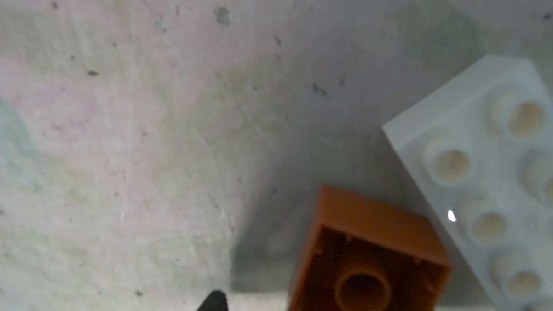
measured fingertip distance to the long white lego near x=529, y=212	2.6 in
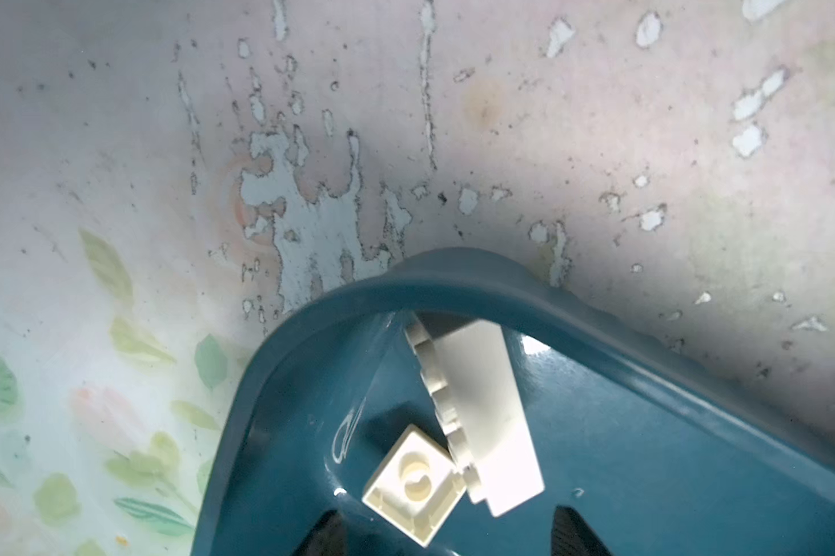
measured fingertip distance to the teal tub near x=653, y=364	2.4 in
